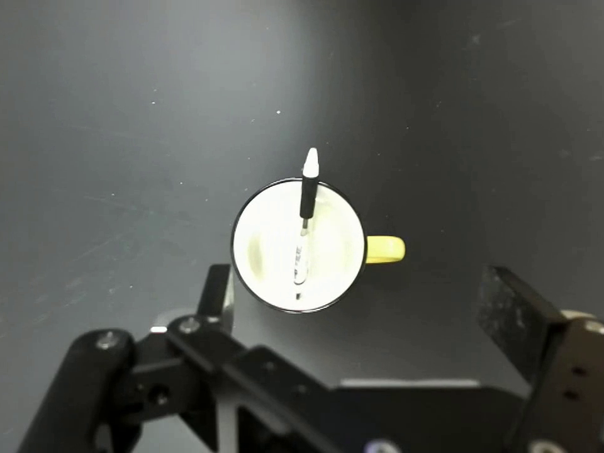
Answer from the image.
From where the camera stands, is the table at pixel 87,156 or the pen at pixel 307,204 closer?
The pen, I think.

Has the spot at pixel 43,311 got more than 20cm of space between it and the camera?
Yep

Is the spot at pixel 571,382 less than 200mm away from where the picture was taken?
Yep

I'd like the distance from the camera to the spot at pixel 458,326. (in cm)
Somewhere near 39.8cm.

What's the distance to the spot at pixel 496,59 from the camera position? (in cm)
It's 43.5cm away.

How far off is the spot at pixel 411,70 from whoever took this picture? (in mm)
I'd estimate 435mm.

